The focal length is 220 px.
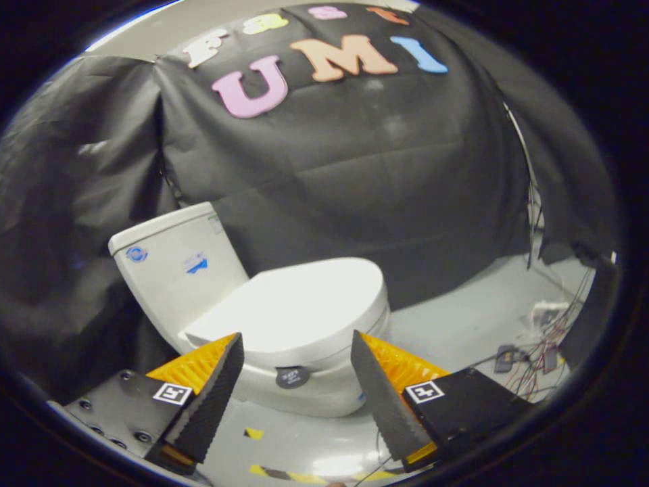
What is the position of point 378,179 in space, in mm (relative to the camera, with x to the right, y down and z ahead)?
(169, -224, 640)

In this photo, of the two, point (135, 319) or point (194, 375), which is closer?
point (194, 375)

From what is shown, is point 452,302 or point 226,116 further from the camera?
point 452,302

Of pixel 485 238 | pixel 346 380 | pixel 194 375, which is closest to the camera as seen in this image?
pixel 194 375

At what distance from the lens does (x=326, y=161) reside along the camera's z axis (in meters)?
0.621

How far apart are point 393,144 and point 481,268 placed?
0.660 meters

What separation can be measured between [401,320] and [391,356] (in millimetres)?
803

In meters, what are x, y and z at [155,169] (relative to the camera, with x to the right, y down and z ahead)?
(-0.594, -0.318, 0.580)

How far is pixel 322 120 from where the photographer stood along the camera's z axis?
567 millimetres

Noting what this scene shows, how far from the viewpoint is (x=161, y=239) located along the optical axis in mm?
430

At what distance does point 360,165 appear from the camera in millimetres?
626

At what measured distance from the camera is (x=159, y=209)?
1.977 ft

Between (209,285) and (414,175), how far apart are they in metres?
0.709

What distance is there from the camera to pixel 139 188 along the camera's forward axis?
1.719 ft

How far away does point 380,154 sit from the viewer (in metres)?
0.602

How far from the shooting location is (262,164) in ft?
2.059

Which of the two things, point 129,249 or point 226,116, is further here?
point 226,116

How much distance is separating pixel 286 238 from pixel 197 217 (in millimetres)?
300

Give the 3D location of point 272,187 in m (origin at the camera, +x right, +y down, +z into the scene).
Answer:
(-0.161, -0.205, 0.662)

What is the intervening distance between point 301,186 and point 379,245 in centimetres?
33.5

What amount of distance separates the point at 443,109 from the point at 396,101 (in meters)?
0.165

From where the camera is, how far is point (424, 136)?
0.563 m

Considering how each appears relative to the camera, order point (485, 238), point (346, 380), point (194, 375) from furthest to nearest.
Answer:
point (485, 238)
point (346, 380)
point (194, 375)
